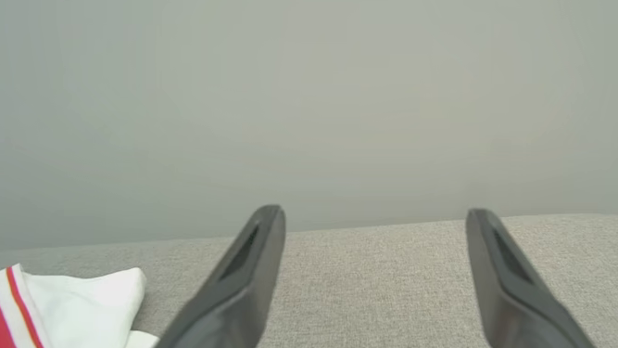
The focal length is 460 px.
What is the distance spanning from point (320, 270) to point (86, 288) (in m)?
0.169

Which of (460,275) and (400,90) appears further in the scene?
(400,90)

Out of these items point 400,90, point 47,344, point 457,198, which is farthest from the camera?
point 457,198

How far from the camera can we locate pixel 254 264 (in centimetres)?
9.1

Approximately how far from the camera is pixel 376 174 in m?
0.607

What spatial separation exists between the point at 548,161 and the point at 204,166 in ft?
1.516

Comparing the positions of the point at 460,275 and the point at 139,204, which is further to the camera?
the point at 139,204

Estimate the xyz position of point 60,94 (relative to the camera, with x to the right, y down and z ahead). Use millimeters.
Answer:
(-324, -105, 632)

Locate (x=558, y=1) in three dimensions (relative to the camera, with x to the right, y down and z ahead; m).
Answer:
(0.279, -0.194, 0.481)

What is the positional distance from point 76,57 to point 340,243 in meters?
0.425

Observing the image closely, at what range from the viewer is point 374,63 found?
0.543 meters

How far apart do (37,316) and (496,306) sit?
291 mm

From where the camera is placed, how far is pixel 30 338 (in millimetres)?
267

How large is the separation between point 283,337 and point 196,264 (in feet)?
0.447

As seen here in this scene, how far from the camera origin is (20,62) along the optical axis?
62.1 centimetres

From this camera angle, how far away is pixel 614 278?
32.5cm

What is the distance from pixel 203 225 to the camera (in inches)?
26.95

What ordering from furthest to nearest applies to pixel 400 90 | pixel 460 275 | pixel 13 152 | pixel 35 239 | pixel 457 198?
pixel 35 239 → pixel 13 152 → pixel 457 198 → pixel 400 90 → pixel 460 275

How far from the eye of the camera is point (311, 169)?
619 millimetres

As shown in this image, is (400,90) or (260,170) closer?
(400,90)

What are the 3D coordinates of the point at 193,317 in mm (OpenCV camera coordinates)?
(-19, 24, 79)

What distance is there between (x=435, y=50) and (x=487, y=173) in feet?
0.587

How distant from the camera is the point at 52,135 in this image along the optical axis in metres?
0.661
